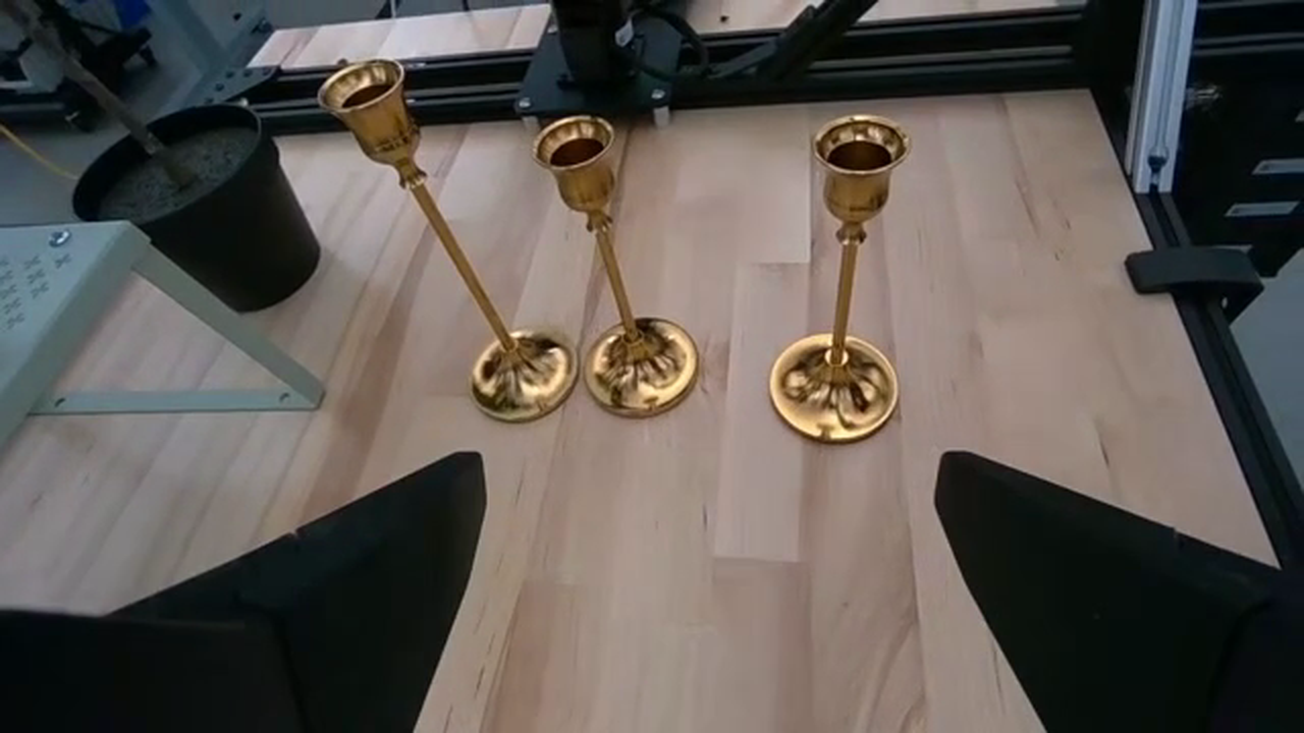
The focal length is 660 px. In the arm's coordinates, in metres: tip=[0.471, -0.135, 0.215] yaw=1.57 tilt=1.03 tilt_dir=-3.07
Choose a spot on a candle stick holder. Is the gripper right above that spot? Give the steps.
Candle stick holder: pixel (522, 373)
Where the gripper would land: below the image
Error right in the image ≈ -0.113 m
Error up in the image ≈ 0.186 m
Image right, in the arm's axes = (cos(yaw), sin(yaw)) = (cos(1.57), sin(1.57)) = (0.001, 1.000)
Image up, in the arm's axes = (-sin(yaw), cos(yaw)) = (-1.000, 0.001)
Move = error right × image right + error up × image up = -0.113 × (0.001, 1.000) + 0.186 × (-1.000, 0.001) = (-0.186, -0.113) m
New position = tip + move = (0.471, -0.135) + (-0.186, -0.113) = (0.285, -0.248) m
Length of the move = √((-0.186)² + (-0.113)²) = 0.218 m
Lined up (within 0.02 m)? 0.218 ≥ 0.02, so no
